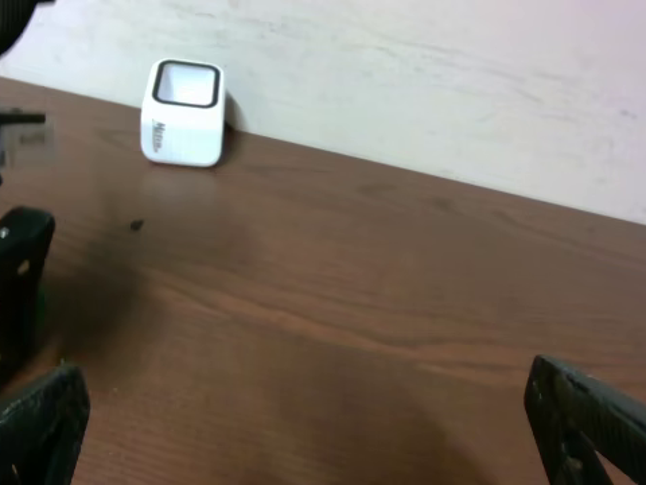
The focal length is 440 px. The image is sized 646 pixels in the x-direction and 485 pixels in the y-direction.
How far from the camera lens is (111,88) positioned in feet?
1.939

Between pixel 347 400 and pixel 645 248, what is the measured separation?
44.9 centimetres

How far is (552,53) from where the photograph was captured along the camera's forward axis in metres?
0.493

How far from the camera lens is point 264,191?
0.472 meters

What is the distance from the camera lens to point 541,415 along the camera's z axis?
92 mm

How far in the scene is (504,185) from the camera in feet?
1.912

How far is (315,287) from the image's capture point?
35.9cm

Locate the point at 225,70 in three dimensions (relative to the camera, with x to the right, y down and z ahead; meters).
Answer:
(-0.126, -0.222, 0.556)

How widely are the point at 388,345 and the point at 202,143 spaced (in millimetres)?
297

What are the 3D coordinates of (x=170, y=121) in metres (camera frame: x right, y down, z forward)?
(-0.163, -0.128, 0.455)

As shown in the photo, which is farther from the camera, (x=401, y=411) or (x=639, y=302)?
(x=639, y=302)

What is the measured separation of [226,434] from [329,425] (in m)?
0.060

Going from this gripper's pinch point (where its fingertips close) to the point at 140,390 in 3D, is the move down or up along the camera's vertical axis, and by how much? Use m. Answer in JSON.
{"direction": "down", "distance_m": 0.053}

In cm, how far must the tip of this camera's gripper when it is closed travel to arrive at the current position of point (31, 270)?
16.7

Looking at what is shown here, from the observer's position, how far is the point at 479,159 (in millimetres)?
569

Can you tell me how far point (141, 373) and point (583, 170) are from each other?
0.552 m

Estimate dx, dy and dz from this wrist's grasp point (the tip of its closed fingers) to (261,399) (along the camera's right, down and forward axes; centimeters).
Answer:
(-3.2, 6.1, 16.9)

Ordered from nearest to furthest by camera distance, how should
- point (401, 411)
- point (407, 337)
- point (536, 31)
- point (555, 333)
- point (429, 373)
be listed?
point (401, 411) → point (429, 373) → point (407, 337) → point (555, 333) → point (536, 31)

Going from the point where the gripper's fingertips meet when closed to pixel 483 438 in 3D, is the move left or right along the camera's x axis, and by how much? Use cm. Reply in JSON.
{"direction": "right", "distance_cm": 10.4}

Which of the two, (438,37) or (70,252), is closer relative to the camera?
(70,252)

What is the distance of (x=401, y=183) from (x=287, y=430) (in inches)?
14.55

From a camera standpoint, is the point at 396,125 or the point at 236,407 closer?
the point at 236,407

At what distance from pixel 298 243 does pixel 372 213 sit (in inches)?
4.27

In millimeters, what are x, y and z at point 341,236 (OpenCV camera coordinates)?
(17, -6, 427)

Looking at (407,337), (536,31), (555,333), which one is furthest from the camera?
(536,31)

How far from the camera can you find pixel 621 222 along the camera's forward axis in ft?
1.889

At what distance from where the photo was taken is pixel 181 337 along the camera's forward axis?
0.290 meters
